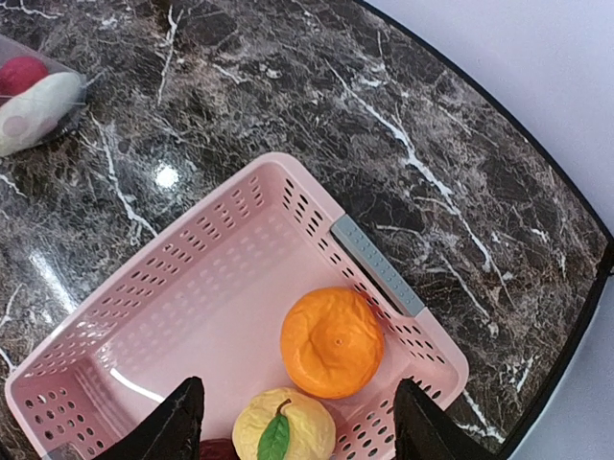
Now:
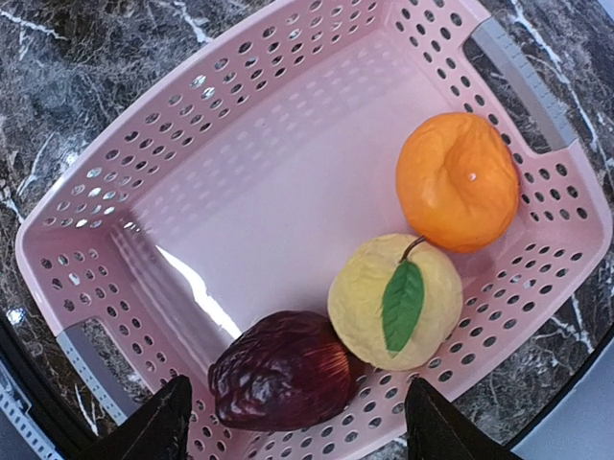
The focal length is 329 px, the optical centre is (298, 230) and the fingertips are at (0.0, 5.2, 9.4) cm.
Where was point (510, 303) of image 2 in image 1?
[379, 433]
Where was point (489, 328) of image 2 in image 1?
[361, 452]
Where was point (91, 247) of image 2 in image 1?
[61, 387]
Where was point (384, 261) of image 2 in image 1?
[265, 413]
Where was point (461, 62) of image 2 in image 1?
[331, 244]
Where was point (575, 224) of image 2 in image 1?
[439, 366]
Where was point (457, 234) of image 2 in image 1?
[323, 390]
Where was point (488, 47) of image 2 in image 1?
[343, 240]
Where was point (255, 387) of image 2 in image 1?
out of view
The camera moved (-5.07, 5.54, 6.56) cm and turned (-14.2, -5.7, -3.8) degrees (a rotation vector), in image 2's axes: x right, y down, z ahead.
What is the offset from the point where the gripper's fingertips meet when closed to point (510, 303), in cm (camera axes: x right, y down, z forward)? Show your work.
In image 1: (379, 433)
Lens distortion: too large to triangulate
Estimated depth ≈ 16.1 cm
Right of the camera ≈ 12.4 cm
Down from the camera ≈ 4.2 cm
From the fingertips = (right, down, depth) − fingertips = (12.4, 4.2, 16.1) − (0.0, 5.2, 9.4) = (12.4, -1.0, 6.7) cm
If I closed now, would that point be between the fingertips? no
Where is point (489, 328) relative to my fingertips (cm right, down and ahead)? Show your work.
In image 1: (361, 452)
Lens distortion: too large to triangulate
Estimated depth ≈ 15.5 cm
Right of the camera ≈ 10.6 cm
Down from the camera ≈ 5.4 cm
From the fingertips = (right, down, depth) − fingertips = (10.6, 5.4, 15.5) − (0.0, 5.2, 9.4) = (10.6, 0.2, 6.1) cm
If I closed now, would that point be between the fingertips? no
